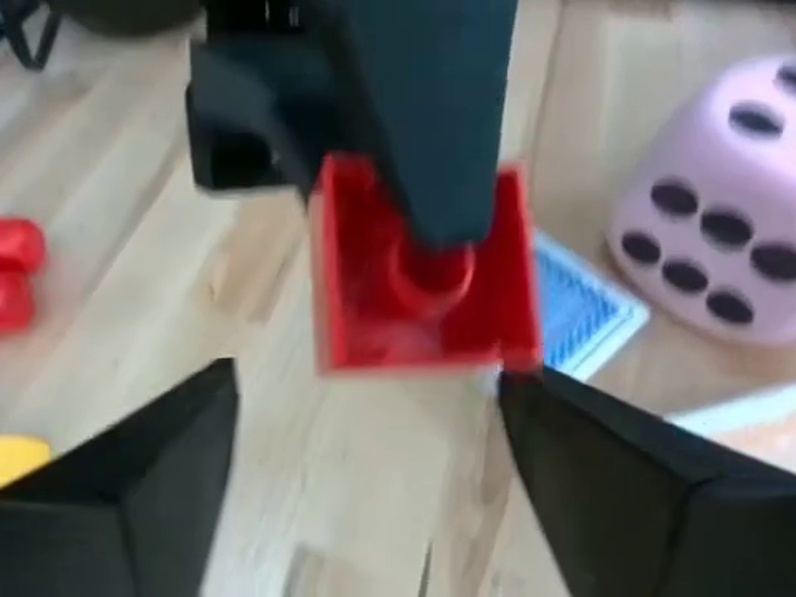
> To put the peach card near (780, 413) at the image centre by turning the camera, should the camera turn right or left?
Right
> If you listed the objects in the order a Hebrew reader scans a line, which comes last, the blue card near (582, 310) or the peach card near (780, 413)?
The blue card
